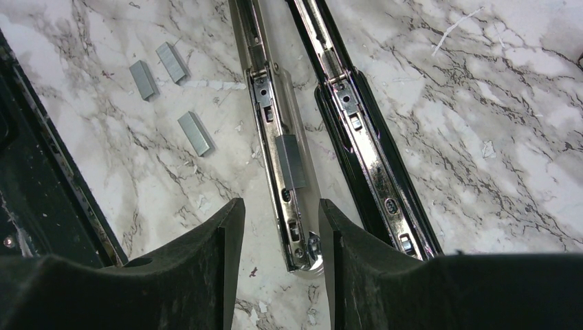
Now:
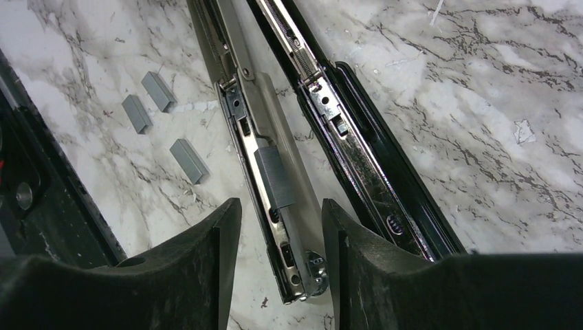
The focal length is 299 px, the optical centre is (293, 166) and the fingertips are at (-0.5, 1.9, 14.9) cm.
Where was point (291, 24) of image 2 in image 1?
[323, 29]
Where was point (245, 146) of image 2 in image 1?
[266, 131]
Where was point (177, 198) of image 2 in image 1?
[176, 168]
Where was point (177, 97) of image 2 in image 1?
[191, 72]
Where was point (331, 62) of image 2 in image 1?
[355, 68]
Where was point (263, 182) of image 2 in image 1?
[281, 165]
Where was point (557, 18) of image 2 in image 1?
[520, 70]
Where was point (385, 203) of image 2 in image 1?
[385, 189]
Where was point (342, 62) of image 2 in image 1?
[358, 70]
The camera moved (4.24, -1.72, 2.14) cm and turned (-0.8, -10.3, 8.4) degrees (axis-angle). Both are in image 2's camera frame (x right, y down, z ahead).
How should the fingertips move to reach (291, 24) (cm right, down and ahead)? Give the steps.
Match in image 1: (323, 29)
Lens distortion: small
With the camera's turn undone = (323, 29) rotated by (0.8, 10.3, -8.4) degrees = (357, 13)
Parallax in x = 357 - 291 = 66 px
Pixels from centre = 357 - 293 = 64 px
Depth = (focal length · move right - pixels from centre · move ahead) / parallax = (299 · 4.24 - 64 · 2.14) / 66 = (1267.76 - 136.96) / 66 = 1130.8 / 66 = 17.1 cm
Right of the camera = (x - centre x) · depth / focal length = (291 - 293) · 17.1 / 299 = -0.1 cm
Down from the camera = (y - centre y) · depth / focal length = (24 - 166) · 17.1 / 299 = -8.1 cm
Offset = (right, down, depth) - fingertips = (-0.1, -8.1, 17.1) - (-0.5, 1.9, 14.9) = (0.4, -10.0, 2.2) cm
Would the fingertips close on that exact spot? no
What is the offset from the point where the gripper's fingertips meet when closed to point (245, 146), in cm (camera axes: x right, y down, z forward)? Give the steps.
Match in image 1: (266, 131)
Lens distortion: small
With the camera's turn undone = (266, 131) rotated by (0.8, 10.3, -8.4) degrees = (315, 127)
Parallax in x = 315 - 245 = 70 px
Pixels from centre = 315 - 293 = 22 px
Depth = (focal length · move right - pixels from centre · move ahead) / parallax = (299 · 4.24 - 22 · 2.14) / 70 = (1267.76 - 47.08) / 70 = 1220.68 / 70 = 17.4 cm
Right of the camera = (x - centre x) · depth / focal length = (245 - 293) · 17.4 / 299 = -2.8 cm
Down from the camera = (y - centre y) · depth / focal length = (146 - 166) · 17.4 / 299 = -1.2 cm
Offset = (right, down, depth) - fingertips = (-2.8, -1.2, 17.4) - (-0.5, 1.9, 14.9) = (-2.3, -3.1, 2.5) cm
Would the fingertips close on that exact spot? no
